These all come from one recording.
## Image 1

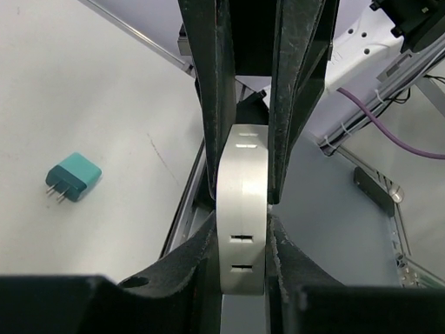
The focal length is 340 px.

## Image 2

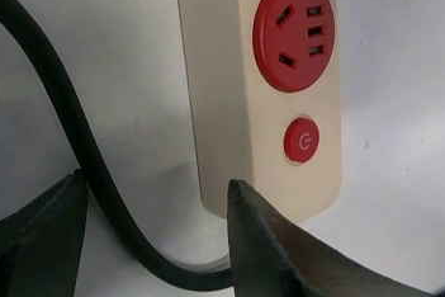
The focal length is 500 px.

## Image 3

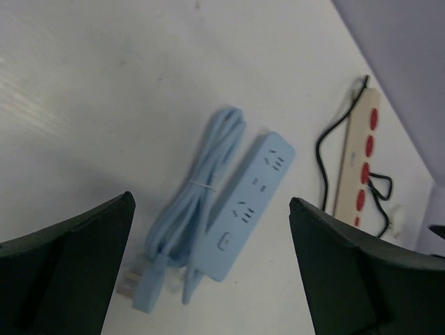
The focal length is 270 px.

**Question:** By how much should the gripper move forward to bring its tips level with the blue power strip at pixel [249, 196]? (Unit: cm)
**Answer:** The blue power strip at pixel [249, 196] is 8.4 cm ahead.

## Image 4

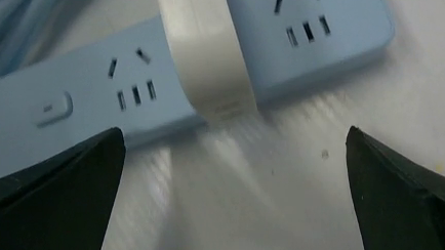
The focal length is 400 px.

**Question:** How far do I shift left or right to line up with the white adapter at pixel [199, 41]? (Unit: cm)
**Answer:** My estimate is 0.6 cm left.

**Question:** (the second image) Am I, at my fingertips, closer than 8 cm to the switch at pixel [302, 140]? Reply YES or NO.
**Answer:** YES

